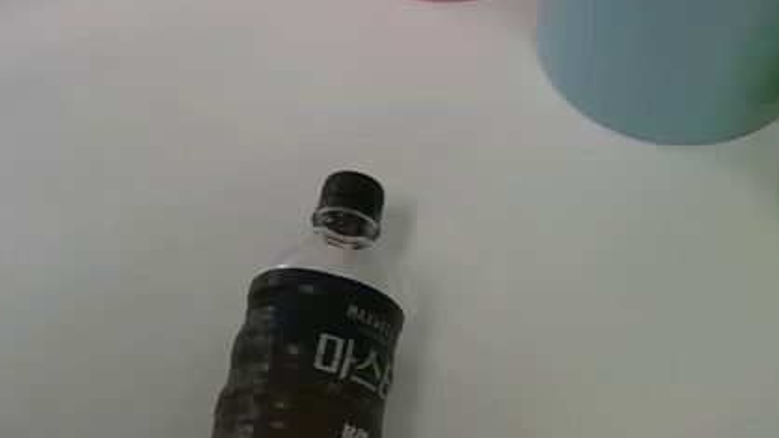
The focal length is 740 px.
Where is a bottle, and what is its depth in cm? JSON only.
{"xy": [304, 416], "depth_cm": 26.9}
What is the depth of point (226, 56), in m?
0.449
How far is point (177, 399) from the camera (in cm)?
34.9
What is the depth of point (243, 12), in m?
0.465
